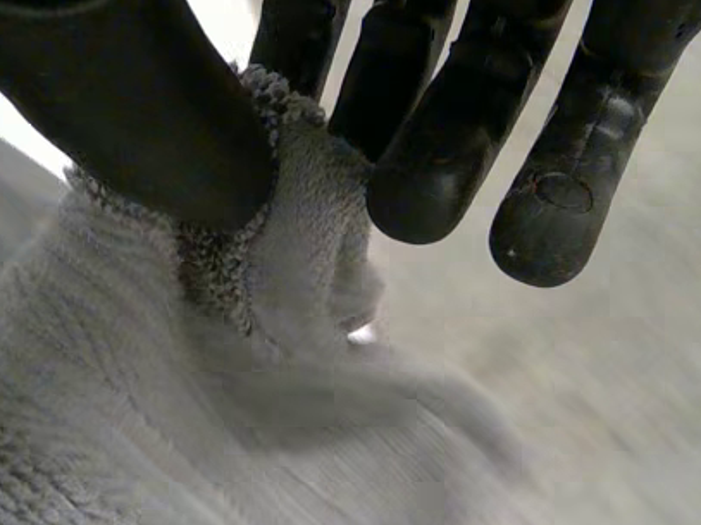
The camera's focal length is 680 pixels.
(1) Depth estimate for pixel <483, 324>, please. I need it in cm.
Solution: 61.3 centimetres.
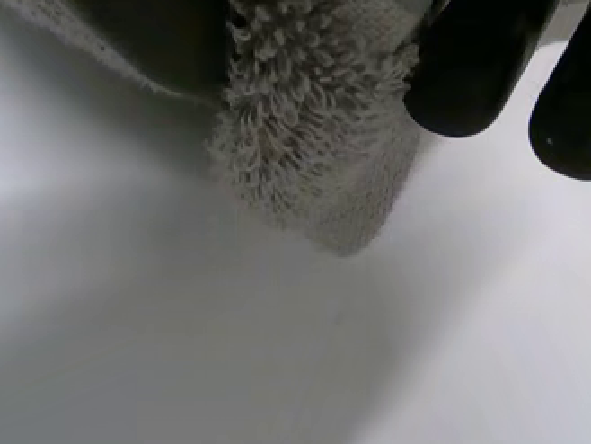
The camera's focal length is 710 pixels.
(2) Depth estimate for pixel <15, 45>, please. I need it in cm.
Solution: 19.2 centimetres.
